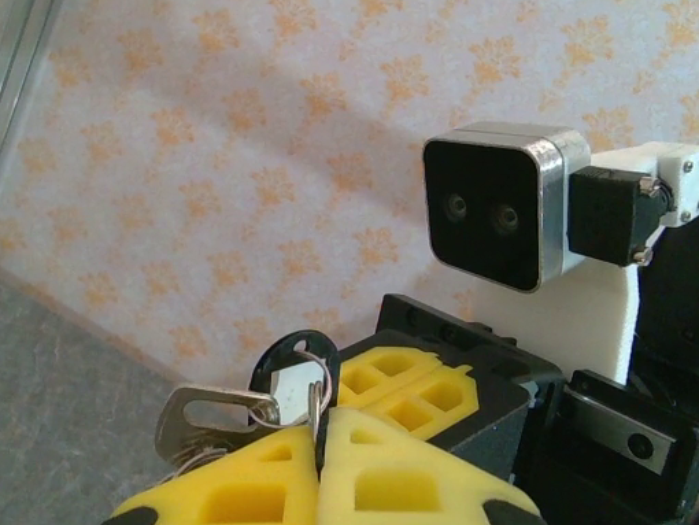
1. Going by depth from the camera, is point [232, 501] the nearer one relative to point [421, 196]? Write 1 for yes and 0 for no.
1
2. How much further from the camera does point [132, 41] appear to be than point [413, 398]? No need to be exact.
465mm
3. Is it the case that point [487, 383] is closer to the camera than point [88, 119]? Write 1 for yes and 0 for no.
1
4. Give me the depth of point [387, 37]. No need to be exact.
577mm
